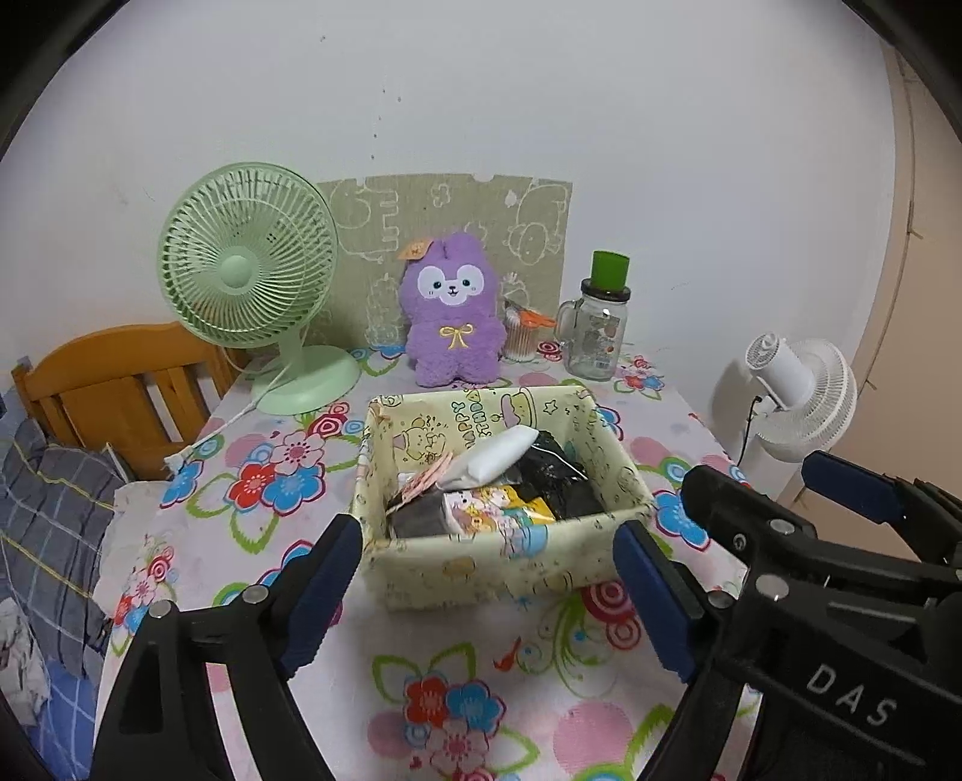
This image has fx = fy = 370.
**What distance separates the green desk fan from the camera?
(a) 0.18 m
(b) 0.28 m**
b

**Which is farther away in this picture, the purple plush toy or the pale yellow patterned box?
(a) the pale yellow patterned box
(b) the purple plush toy**
b

**How far does the green lid near column 609, row 267 sit from the purple plush toy near column 449, row 291?
(a) 0.22 m
(b) 0.10 m**
a

**width of the purple plush toy?
(a) 0.38 m
(b) 0.12 m
(c) 0.18 m
(d) 0.26 m**
b

